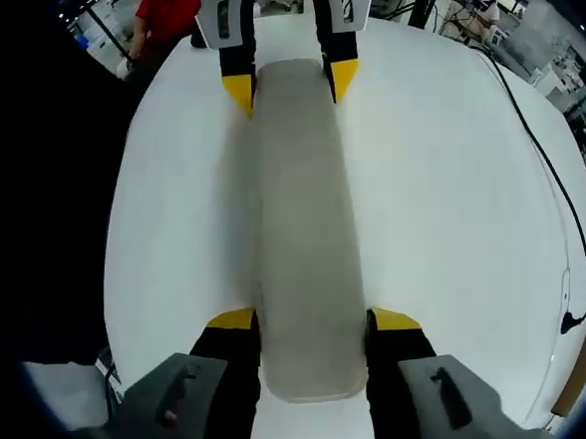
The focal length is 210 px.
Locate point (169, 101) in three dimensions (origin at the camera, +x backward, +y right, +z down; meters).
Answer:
(-0.176, -0.138, -0.129)

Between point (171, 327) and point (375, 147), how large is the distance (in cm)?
20.2

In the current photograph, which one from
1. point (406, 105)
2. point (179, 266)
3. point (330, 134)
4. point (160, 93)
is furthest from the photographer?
point (160, 93)

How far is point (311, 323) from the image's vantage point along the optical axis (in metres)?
0.087

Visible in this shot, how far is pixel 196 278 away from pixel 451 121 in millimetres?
259

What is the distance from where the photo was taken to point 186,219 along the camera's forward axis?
140 mm

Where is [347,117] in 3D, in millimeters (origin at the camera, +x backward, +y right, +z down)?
(-150, 42, -81)

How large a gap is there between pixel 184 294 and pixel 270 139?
116 mm

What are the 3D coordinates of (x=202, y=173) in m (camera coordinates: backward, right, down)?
(-0.147, -0.069, -0.034)

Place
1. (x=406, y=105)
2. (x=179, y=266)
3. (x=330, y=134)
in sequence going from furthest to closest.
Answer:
(x=406, y=105)
(x=179, y=266)
(x=330, y=134)

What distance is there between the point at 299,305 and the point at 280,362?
0.031 metres

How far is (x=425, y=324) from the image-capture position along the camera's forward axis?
11.0cm

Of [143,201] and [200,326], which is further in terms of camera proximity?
[143,201]

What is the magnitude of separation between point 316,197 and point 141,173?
0.165 m

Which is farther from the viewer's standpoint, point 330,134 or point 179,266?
point 179,266

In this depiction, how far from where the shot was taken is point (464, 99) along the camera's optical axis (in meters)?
0.154

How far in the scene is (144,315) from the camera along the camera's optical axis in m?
0.124

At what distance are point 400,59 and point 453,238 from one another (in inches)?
8.37

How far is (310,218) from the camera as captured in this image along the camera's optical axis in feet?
0.326

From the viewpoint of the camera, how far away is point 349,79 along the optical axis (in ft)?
0.417

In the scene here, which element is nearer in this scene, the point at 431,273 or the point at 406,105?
the point at 431,273

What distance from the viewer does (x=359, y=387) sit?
0.076m

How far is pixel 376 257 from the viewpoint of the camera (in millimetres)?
124
